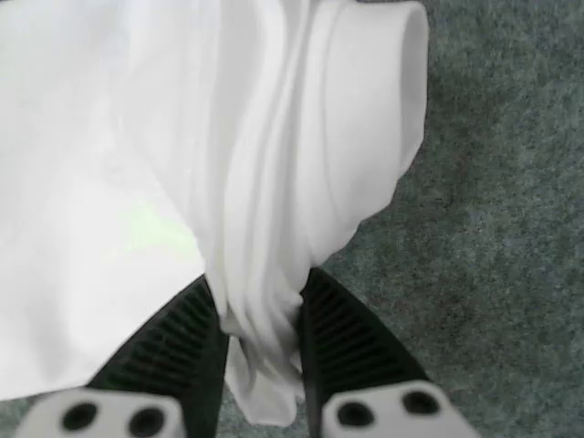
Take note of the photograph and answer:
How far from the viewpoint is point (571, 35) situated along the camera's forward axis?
0.527 feet

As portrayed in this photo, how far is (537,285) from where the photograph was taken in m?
0.177

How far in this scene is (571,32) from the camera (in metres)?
0.160

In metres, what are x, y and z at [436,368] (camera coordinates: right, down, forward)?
(0.066, 0.068, 0.183)

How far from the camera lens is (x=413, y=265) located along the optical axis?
175 mm

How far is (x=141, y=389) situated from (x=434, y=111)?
0.465ft

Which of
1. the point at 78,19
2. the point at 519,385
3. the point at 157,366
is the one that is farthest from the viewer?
the point at 519,385

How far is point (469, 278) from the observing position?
0.176 metres

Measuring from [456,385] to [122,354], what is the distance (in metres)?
0.154

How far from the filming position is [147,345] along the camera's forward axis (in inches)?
3.54

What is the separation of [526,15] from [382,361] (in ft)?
0.485

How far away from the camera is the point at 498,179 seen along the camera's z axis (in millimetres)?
169

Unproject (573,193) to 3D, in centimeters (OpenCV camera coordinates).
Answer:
(11.7, -0.8, 17.0)

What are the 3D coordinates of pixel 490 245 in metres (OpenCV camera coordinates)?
(0.085, 0.013, 0.174)

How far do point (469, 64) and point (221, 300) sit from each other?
0.430ft

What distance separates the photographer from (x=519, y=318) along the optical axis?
17.9cm

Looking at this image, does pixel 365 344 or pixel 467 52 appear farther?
pixel 467 52

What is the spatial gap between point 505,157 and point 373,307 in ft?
0.267

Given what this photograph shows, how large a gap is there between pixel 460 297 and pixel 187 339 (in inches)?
5.04

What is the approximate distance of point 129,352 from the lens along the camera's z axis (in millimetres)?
88

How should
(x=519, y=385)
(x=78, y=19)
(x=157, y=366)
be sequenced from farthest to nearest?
(x=519, y=385) → (x=78, y=19) → (x=157, y=366)

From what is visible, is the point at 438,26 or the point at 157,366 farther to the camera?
the point at 438,26
